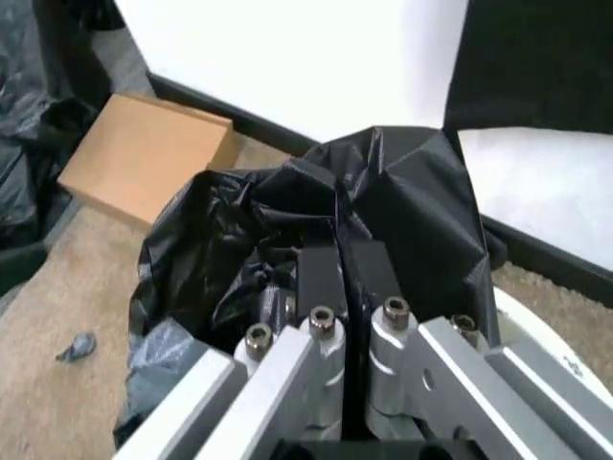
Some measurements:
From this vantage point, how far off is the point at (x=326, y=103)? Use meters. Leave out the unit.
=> 0.461
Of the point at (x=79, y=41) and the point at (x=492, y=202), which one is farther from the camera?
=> point at (x=79, y=41)
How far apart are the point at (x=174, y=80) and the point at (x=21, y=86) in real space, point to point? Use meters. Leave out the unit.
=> 0.289
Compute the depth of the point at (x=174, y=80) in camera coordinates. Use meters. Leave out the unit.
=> 0.637
